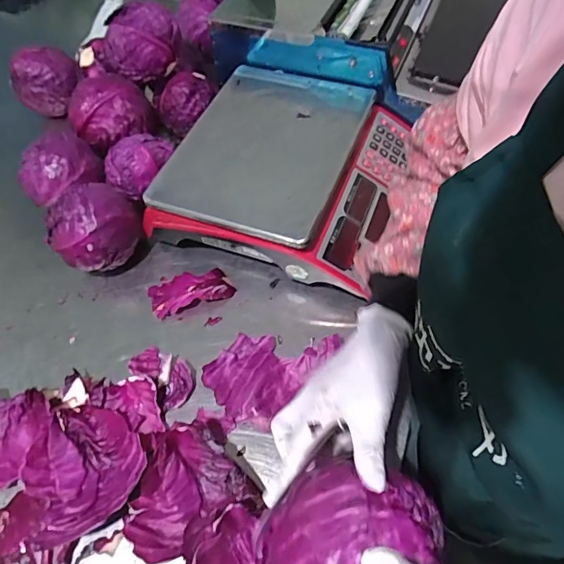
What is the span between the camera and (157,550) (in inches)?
16.03

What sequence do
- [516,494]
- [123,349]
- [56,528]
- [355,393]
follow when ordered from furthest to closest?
[123,349] > [56,528] > [355,393] > [516,494]

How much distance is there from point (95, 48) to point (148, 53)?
0.436 feet

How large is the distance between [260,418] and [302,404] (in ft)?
0.416

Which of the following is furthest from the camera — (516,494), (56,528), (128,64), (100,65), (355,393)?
(100,65)

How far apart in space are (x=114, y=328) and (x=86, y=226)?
0.134m

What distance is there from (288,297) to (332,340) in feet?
0.321

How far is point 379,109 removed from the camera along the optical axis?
2.144ft

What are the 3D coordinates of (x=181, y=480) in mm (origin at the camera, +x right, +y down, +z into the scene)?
(-102, 200, 449)

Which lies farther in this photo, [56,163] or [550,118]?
[56,163]

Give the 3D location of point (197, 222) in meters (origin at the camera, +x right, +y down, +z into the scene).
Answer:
(-0.103, -0.073, 0.549)

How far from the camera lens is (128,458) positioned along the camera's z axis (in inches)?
18.34

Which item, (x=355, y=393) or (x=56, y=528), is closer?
(x=355, y=393)

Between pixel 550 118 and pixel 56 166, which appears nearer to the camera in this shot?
pixel 550 118

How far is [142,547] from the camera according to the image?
403 mm

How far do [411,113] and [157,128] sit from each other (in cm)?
40.1

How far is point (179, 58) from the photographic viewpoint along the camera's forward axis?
698 millimetres

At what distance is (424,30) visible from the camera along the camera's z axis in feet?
2.434

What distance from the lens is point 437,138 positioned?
1.360 ft

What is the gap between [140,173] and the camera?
62.3cm

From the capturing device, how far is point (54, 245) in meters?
0.560

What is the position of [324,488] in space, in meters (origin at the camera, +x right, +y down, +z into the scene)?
(0.033, 0.163, 0.353)

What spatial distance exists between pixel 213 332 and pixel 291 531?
27.3 cm
